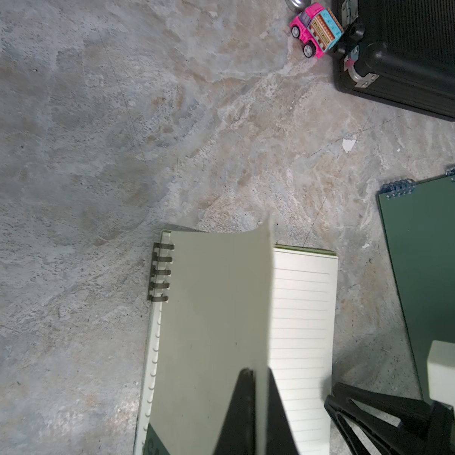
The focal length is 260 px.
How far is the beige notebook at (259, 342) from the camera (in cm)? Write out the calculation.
Physical span ≈ 18.1 cm
Endpoints: (149, 338), (332, 346)
Span in the image = √((332 - 149)² + (346 - 338)²) = 183 px
Distance = focal length · physical span / span in the image = 260 · 18.1 / 183 = 25.7 cm
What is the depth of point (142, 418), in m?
0.205
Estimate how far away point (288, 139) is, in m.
0.272
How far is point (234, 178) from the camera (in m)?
0.248
